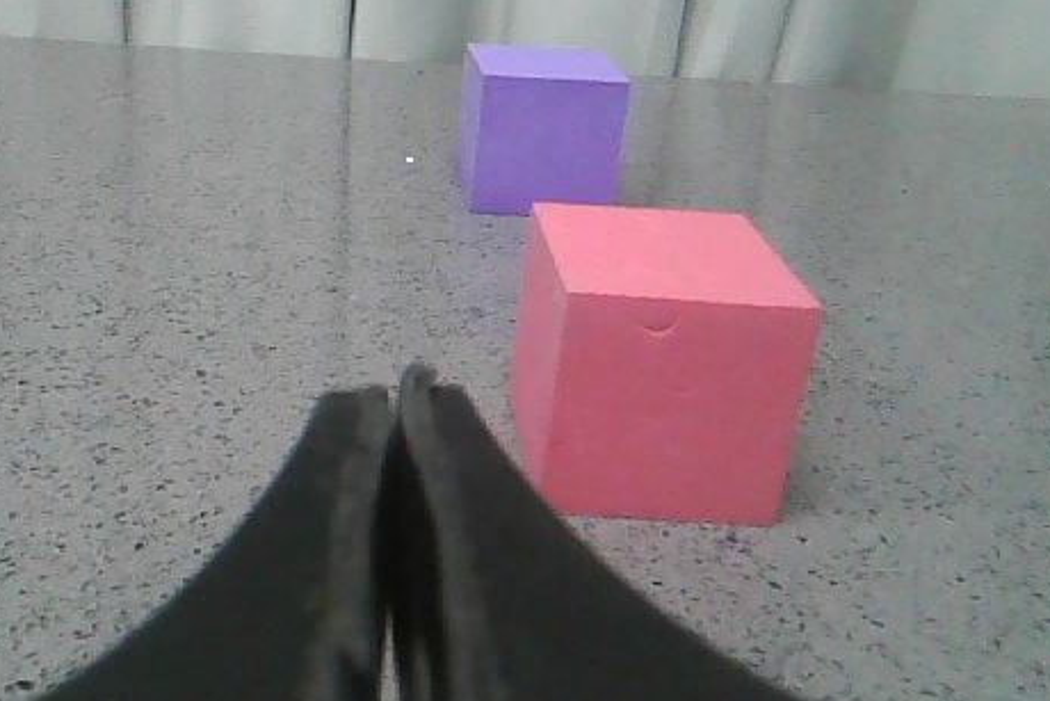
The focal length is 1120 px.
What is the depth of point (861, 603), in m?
0.258
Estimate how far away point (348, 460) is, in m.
0.096
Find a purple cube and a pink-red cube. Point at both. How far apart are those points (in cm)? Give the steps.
Purple cube: at (542, 110), depth ≈ 45.9 cm
Pink-red cube: at (669, 327), depth ≈ 26.3 cm
Gap across the image ≈ 6.8 cm
Depth gap = 45.9 - 26.3 = 19.6 cm
Straight-line distance = √(gap across the image² + depth gap²) = √(6.8² + 19.6²) = 20.7 cm
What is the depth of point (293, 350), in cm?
34.7
